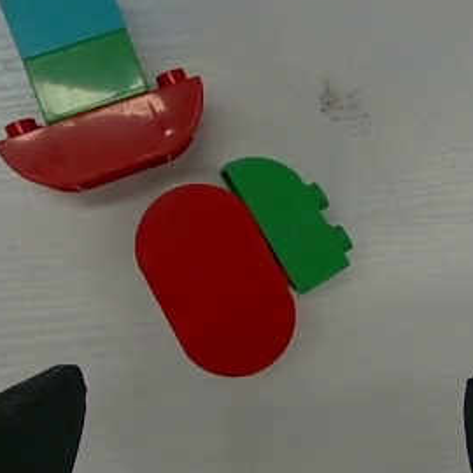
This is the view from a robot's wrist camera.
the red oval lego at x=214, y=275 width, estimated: 3.7 cm
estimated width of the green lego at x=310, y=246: 2.4 cm
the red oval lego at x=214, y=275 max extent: 6.3 cm
